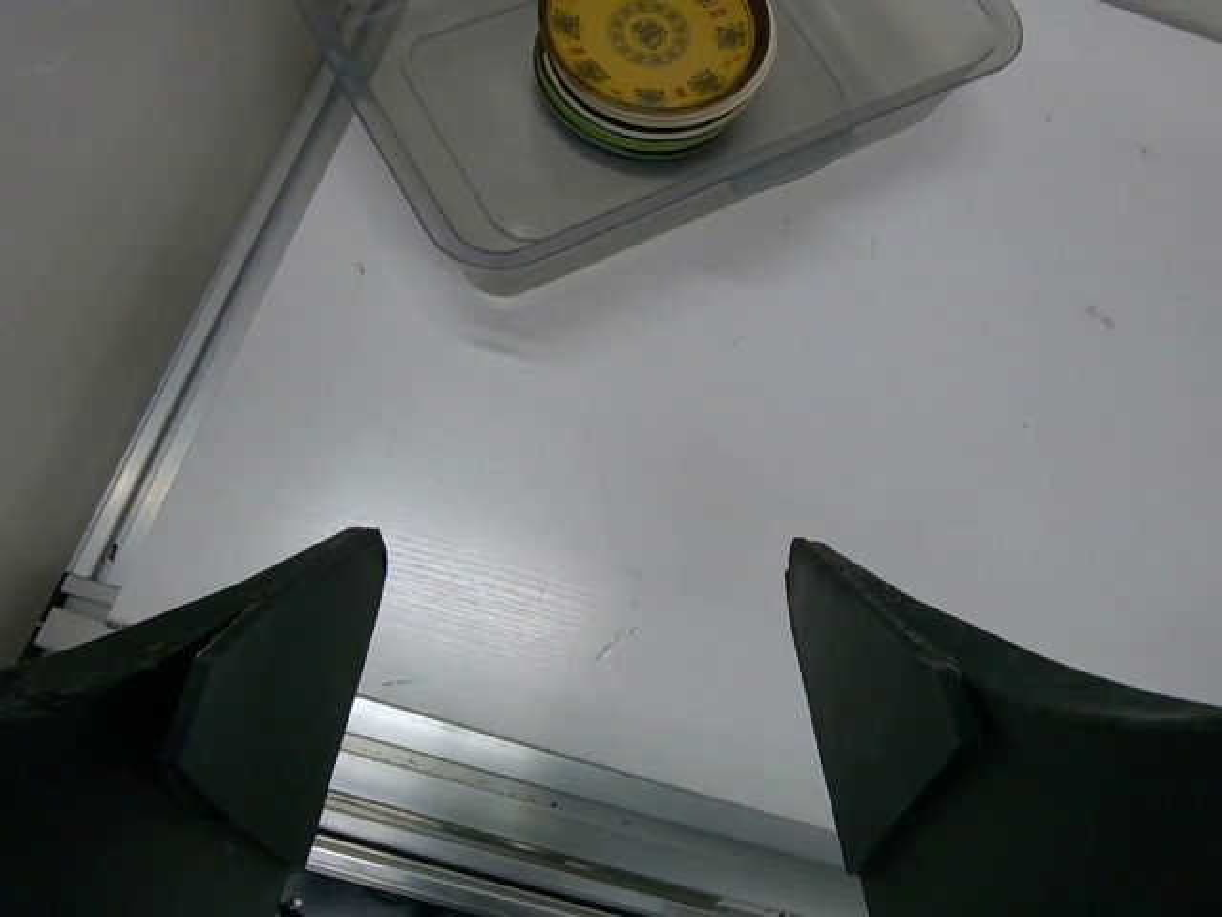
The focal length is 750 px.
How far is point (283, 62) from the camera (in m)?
0.509
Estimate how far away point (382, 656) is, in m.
0.409
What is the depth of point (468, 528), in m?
0.434
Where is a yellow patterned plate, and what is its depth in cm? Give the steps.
Position in the image: (646, 56)
Opposite edges: (552, 57), (762, 57)
Apparent span = 762 − 552 = 210 px
Actual span ≈ 13.7 cm
Depth = focal length × actual span / apparent span = 750 × 13.7 / 210 = 48.9 cm
